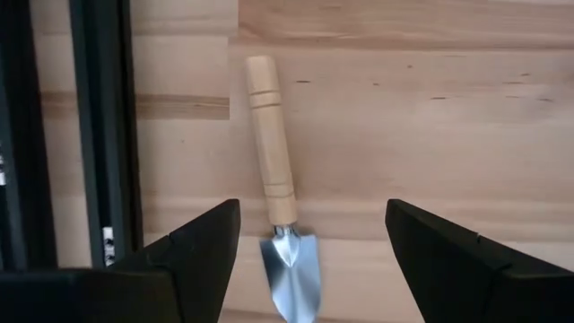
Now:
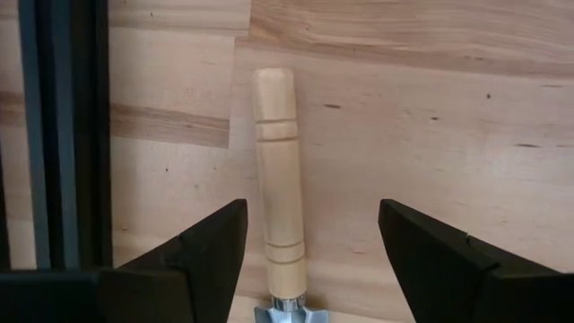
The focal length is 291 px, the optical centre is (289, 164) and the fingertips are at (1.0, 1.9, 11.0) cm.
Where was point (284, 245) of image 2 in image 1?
[278, 183]
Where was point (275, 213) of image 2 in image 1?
[269, 161]
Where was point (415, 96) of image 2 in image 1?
[361, 70]
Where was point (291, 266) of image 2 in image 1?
[285, 200]
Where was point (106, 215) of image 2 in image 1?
[138, 182]
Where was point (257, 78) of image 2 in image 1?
[248, 62]
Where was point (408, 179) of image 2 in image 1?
[364, 130]
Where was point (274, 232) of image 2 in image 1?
[270, 175]
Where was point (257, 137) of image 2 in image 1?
[252, 105]
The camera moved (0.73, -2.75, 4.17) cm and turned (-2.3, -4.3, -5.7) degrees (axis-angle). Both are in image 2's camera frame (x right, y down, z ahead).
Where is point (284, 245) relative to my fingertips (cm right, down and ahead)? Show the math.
Match in image 1: (278, 183)
Lens distortion: small
With the camera's turn undone = (278, 183) rotated by (2.3, 4.3, 5.7) degrees = (299, 171)
Disparity in y = 171 − 245 = -74 px
Pixels from centre = 171 − 164 = 7 px
Depth = (focal length × move down − pixels from centre × move ahead) / disparity = (291 × (-2.75) − 7 × 4.17) / (-74) = (-800.25 − 29.19) / (-74) = -829.44 / (-74) = 11.2 cm
Right of the camera = (x − centre x) × depth / focal length = (284 − 289) × 11.2 / 291 = -0.2 cm
Down from the camera = (y − centre y) × depth / focal length = (245 − 164) × 11.2 / 291 = 3.1 cm
Offset = (right, down, depth) − fingertips = (-0.2, 3.1, 11.2) − (1.0, 1.9, 11.0) = (-1.2, 1.2, 0.2) cm
Is that point where the fingertips would close? maybe
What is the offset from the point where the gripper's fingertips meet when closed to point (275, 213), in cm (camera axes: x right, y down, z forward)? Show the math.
Match in image 1: (269, 161)
Lens distortion: small
With the camera's turn undone = (269, 161) rotated by (2.3, 4.3, 5.7) degrees = (292, 148)
Disparity in y = 148 − 213 = -65 px
Pixels from centre = 148 − 164 = -16 px
Depth = (focal length × move down − pixels from centre × move ahead) / disparity = (291 × (-2.75) − (-16) × 4.17) / (-65) = (-800.25 − (-66.72)) / (-65) = -733.53 / (-65) = 11.3 cm
Right of the camera = (x − centre x) × depth / focal length = (275 − 289) × 11.3 / 291 = -0.5 cm
Down from the camera = (y − centre y) × depth / focal length = (213 − 164) × 11.3 / 291 = 1.9 cm
Offset = (right, down, depth) − fingertips = (-0.5, 1.9, 11.3) − (1.0, 1.9, 11.0) = (-1.5, 0.0, 0.3) cm
Is that point where the fingertips would close? yes
